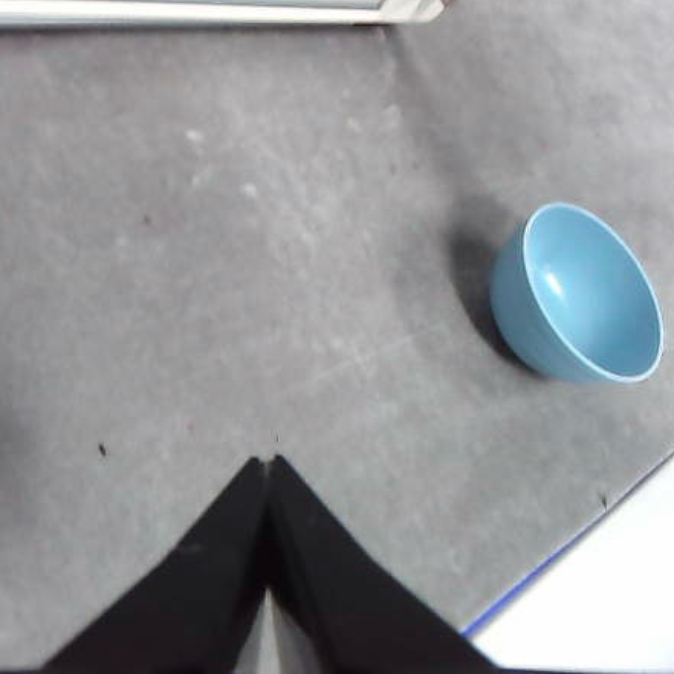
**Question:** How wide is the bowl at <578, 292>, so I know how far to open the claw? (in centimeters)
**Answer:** Looks like 11.7 cm.

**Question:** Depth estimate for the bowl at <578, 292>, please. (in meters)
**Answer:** 0.496 m.

